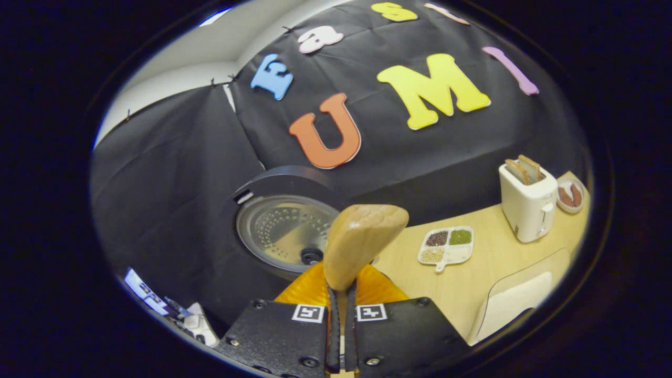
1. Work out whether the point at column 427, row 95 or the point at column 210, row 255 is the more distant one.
the point at column 210, row 255
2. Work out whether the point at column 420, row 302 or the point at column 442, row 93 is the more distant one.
the point at column 442, row 93
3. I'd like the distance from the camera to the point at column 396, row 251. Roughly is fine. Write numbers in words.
fifty-four centimetres
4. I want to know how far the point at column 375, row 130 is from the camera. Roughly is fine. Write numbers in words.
sixty-one centimetres
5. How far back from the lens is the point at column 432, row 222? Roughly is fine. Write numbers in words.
fifty-eight centimetres
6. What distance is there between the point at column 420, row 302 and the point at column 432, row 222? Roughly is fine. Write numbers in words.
sixty-two centimetres
